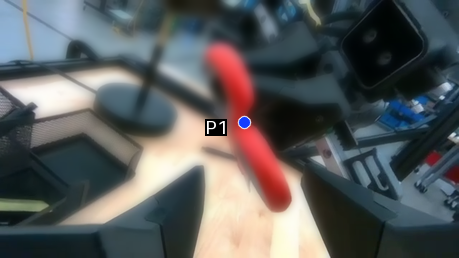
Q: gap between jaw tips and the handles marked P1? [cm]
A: Approx. 2.9 cm.
